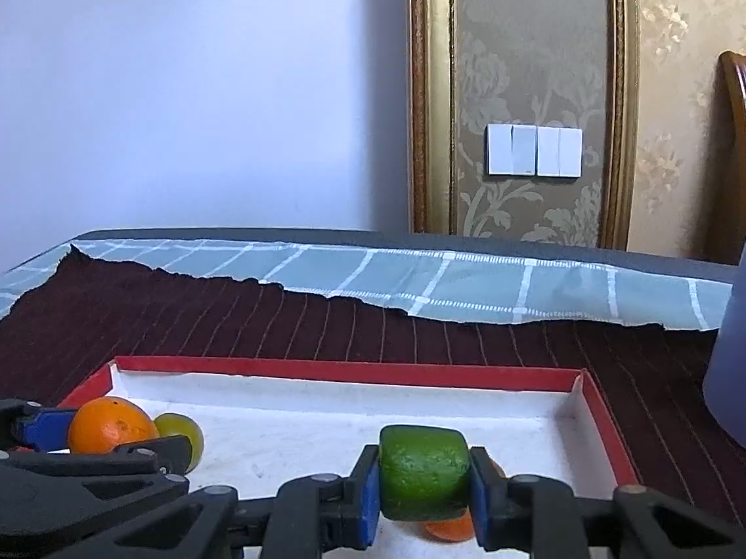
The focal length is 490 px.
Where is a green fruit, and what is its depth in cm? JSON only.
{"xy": [424, 464], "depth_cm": 12.5}
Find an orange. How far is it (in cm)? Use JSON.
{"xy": [106, 422], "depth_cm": 16.6}
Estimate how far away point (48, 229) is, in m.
0.897
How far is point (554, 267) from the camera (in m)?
0.500
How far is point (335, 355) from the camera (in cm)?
35.2
